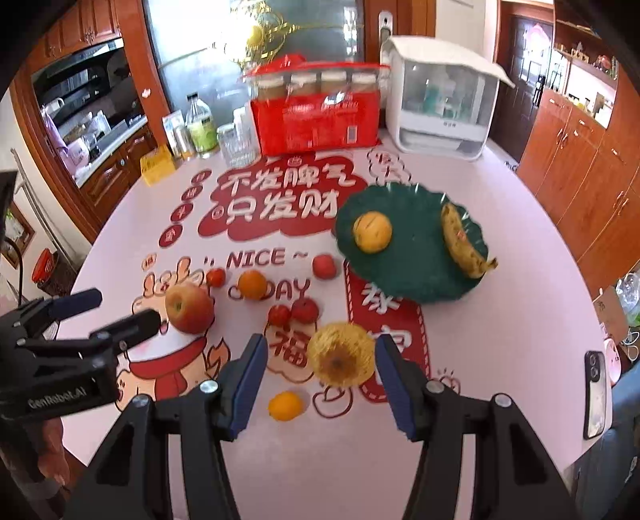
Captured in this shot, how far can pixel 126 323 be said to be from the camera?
0.103 meters

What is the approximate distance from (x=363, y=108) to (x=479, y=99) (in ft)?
0.931

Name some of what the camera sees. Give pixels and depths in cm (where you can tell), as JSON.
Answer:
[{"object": "tiny orange citrus", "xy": [285, 406], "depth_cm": 21.6}, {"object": "phone", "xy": [596, 394]}, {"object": "rough yellow pear", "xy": [341, 354], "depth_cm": 21.6}]

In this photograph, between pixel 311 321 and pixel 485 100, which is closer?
pixel 311 321

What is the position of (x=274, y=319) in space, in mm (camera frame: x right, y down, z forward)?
(-54, 52, 280)

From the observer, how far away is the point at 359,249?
0.335 metres

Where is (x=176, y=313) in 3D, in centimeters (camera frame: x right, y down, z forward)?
(-17.4, 4.6, 25.6)

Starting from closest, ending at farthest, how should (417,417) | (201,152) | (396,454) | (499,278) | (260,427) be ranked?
(417,417) < (396,454) < (260,427) < (499,278) < (201,152)

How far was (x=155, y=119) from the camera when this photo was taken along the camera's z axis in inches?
20.35

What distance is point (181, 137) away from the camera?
0.527 m

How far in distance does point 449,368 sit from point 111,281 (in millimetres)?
586

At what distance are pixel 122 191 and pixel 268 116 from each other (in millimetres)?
1397

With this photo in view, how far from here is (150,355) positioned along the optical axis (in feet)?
0.891

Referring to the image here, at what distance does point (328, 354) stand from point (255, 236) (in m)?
0.241

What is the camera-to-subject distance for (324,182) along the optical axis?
1.486 feet

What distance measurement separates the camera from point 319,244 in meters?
0.363

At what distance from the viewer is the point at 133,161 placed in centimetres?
119.3

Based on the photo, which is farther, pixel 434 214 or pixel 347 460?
pixel 434 214
